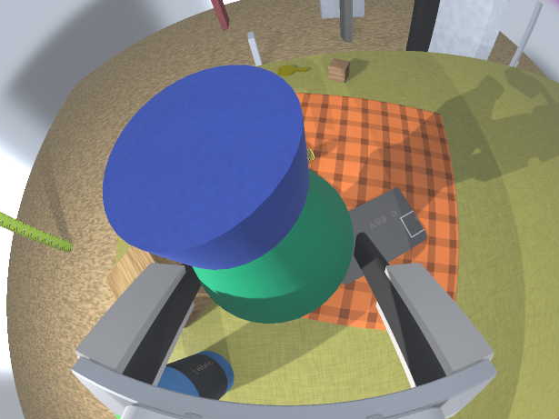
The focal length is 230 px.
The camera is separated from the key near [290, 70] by 268 mm.
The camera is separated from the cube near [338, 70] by 234 mm.
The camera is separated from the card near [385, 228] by 176 mm.
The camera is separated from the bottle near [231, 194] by 21 mm.
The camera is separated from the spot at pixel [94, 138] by 1873 mm.
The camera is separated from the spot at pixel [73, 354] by 1014 mm.
